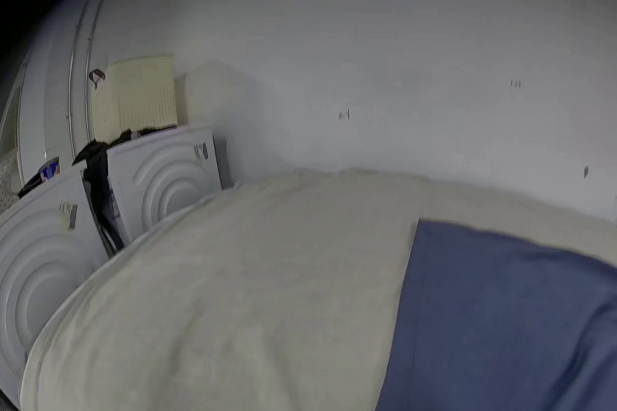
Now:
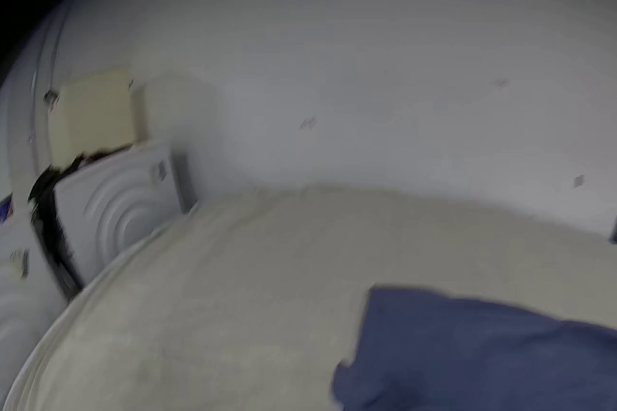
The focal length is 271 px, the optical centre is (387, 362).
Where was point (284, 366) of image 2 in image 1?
[355, 256]
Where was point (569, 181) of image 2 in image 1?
[577, 172]
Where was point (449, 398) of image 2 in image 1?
[482, 276]
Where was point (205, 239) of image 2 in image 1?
[261, 200]
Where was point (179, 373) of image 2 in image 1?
[261, 264]
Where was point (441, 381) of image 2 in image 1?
[476, 268]
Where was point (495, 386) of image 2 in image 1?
[516, 275]
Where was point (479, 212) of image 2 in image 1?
[496, 192]
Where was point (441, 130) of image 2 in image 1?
[462, 124]
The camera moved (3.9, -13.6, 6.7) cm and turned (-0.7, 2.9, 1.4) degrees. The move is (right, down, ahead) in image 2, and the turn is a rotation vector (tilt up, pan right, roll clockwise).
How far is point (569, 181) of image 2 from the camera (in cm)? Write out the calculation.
In image 1: (577, 172)
Lens distortion: too large to triangulate
Estimated depth ≈ 68.0 cm
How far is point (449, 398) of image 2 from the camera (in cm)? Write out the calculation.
In image 1: (482, 276)
Lens distortion: too large to triangulate
Estimated depth ≈ 22.7 cm
